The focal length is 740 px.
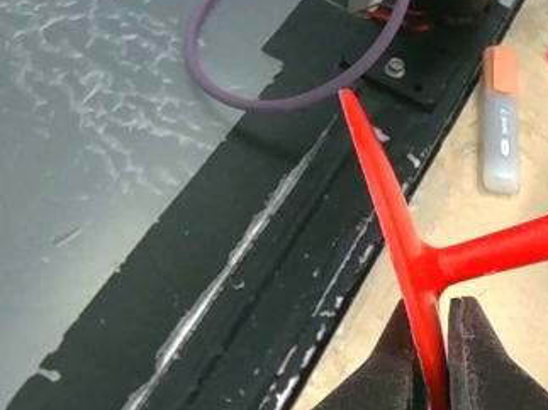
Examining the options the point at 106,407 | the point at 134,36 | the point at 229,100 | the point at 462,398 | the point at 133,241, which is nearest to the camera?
the point at 462,398

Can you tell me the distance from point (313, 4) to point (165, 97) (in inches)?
5.00

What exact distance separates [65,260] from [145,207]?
4.9cm

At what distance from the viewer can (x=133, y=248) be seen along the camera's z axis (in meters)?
0.417

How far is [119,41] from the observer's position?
494 mm

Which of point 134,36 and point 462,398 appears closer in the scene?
point 462,398

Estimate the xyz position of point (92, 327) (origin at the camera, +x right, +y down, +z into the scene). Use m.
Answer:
(-0.086, 0.061, 0.393)

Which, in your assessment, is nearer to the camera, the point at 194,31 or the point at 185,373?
the point at 185,373

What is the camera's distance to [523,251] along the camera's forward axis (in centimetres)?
13.2

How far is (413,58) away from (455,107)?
44 mm

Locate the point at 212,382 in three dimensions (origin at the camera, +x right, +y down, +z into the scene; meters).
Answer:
(-0.028, 0.089, 0.382)

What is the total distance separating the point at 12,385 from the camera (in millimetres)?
378

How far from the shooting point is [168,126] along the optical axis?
18.14 inches

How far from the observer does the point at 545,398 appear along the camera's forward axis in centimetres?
8.6

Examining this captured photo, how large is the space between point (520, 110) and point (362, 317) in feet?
0.642

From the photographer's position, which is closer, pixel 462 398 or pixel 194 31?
pixel 462 398

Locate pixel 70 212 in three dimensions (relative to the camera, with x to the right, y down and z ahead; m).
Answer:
(-0.104, 0.005, 0.428)

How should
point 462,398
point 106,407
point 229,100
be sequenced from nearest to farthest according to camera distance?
point 462,398 → point 106,407 → point 229,100

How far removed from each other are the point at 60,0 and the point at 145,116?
10.5 cm

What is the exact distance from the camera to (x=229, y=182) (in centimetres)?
44.2

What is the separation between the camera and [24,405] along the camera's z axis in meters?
0.372

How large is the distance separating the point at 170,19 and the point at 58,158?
123 millimetres

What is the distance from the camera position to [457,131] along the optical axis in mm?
479
